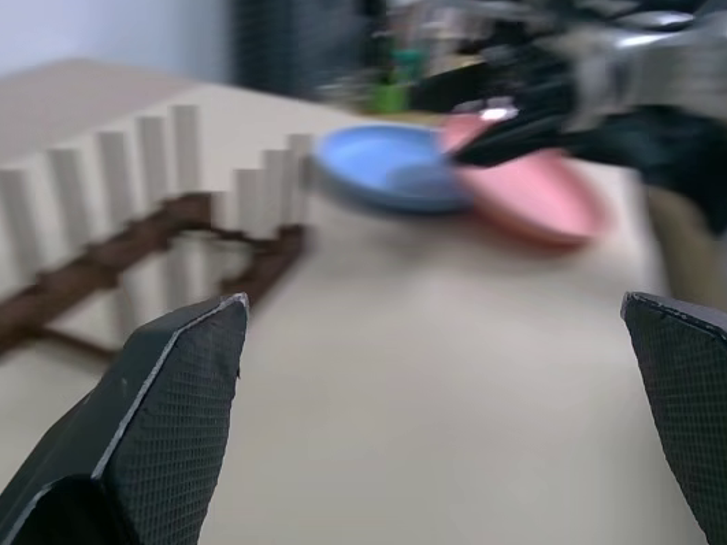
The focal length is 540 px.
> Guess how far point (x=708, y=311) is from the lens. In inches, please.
Approximately 3.2 inches.
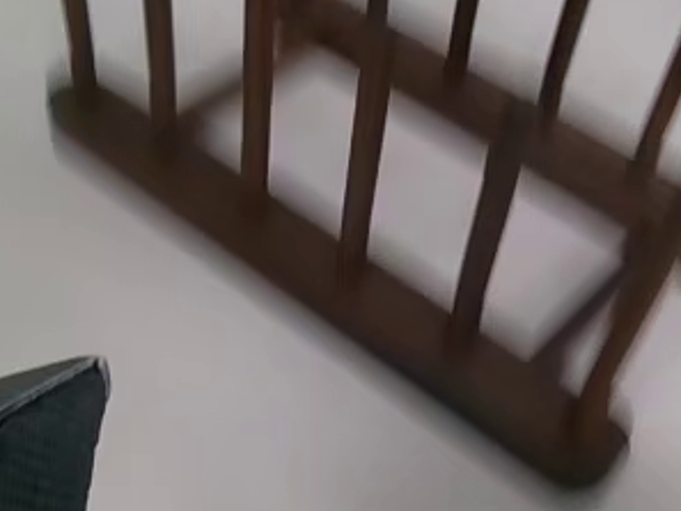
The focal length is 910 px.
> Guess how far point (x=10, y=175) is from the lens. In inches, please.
Approximately 11.7 inches.
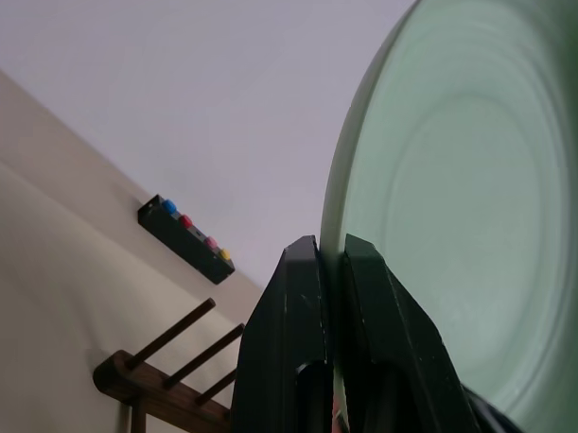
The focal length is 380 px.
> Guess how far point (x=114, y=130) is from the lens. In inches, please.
Approximately 21.6 inches.
